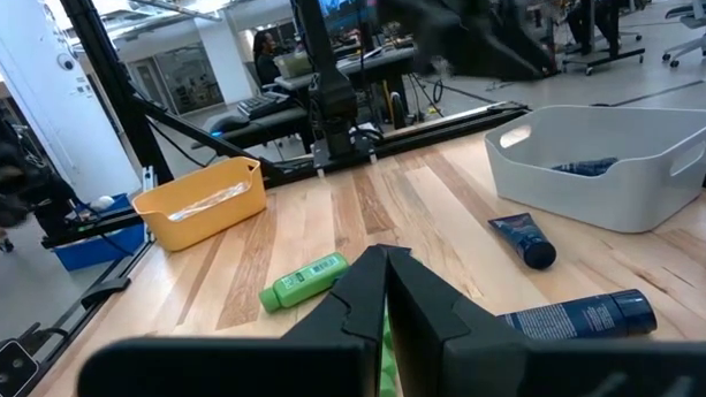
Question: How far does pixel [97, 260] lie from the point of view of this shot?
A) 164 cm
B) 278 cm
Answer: B)

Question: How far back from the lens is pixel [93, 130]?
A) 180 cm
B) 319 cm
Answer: B)

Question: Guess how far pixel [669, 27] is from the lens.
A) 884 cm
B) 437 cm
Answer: B)

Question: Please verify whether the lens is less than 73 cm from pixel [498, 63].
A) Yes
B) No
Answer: A)

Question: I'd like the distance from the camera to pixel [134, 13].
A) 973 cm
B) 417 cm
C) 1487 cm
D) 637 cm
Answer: B)

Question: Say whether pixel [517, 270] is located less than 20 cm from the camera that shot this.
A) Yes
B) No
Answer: B)

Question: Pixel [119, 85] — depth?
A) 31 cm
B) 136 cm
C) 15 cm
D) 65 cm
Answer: D)

